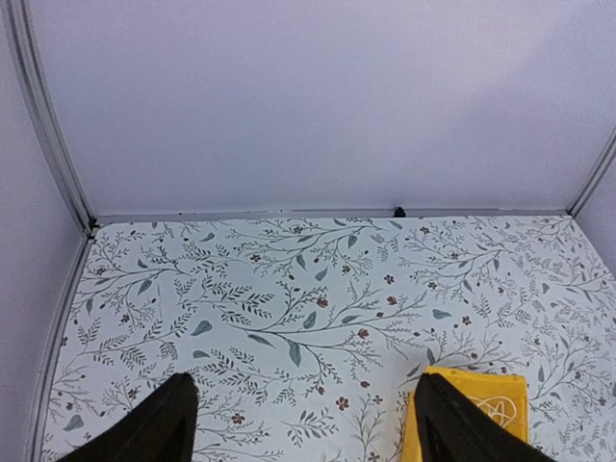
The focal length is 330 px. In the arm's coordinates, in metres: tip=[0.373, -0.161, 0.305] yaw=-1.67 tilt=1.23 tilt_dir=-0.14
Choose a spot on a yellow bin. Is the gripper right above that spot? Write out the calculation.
Yellow bin: pixel (499, 395)
Where the gripper would land: (275, 458)
Offset right in the image ≈ 0.269 m
Offset up in the image ≈ 0.049 m
Image right, in the arm's axes = (cos(yaw), sin(yaw)) = (cos(-1.67), sin(-1.67)) = (-0.099, -0.995)
Image up, in the arm's axes = (-sin(yaw), cos(yaw)) = (0.995, -0.099)
Move = offset right × image right + offset up × image up = 0.269 × (-0.099, -0.995) + 0.049 × (0.995, -0.099) = (0.022, -0.273) m
Goal = tip + move = (0.373, -0.161) + (0.022, -0.273) = (0.395, -0.434) m
Distance to move = √(0.022² + (-0.273)²) = 0.274 m
Lined up (within 0.02 m)? 0.274 ≥ 0.02, so no
